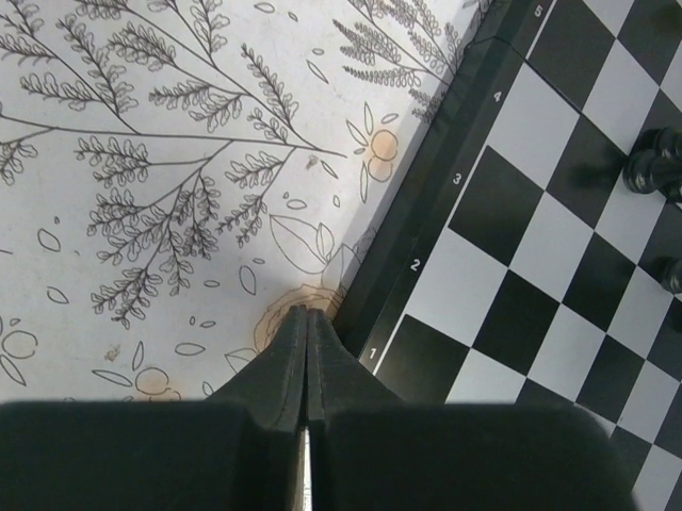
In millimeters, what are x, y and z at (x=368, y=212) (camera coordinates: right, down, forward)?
(9, -15, 159)

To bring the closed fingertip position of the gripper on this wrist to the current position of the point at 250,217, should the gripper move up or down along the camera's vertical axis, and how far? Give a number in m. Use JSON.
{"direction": "up", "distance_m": 0.032}

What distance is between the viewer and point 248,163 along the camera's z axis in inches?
5.49

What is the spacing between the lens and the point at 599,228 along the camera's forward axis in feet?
0.613

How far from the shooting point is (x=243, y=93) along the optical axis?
136 millimetres

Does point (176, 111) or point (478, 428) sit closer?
point (478, 428)

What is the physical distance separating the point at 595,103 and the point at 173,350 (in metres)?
0.176

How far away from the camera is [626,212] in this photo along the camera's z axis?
0.193m

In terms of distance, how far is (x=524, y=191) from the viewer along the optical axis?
0.553ft

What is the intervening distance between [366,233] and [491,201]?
1.79 inches

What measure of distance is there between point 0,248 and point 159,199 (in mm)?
42

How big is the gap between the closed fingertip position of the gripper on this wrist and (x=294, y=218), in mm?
33

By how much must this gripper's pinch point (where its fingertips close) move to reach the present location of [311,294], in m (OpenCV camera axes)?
(0.000, -0.007, 0.005)

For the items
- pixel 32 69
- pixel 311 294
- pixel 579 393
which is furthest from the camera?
pixel 579 393

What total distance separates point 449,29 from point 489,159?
0.049m

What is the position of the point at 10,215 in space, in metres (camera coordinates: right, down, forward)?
(-0.086, -0.010, 0.114)

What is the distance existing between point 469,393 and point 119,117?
146 millimetres

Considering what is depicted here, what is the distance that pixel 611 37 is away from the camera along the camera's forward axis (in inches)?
6.97

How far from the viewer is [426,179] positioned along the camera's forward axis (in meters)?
0.157

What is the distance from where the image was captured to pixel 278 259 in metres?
0.147

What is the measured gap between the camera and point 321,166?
0.492ft

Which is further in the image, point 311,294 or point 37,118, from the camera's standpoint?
point 311,294

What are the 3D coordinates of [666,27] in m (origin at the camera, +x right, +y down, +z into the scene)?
(0.129, -0.091, 0.189)

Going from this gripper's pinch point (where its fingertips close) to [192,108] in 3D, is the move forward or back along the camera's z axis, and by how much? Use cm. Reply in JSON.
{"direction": "back", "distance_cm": 1.8}

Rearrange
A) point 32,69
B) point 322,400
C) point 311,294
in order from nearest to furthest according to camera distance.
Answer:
1. point 322,400
2. point 32,69
3. point 311,294

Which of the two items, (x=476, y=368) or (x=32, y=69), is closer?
(x=32, y=69)

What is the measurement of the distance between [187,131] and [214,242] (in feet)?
0.109
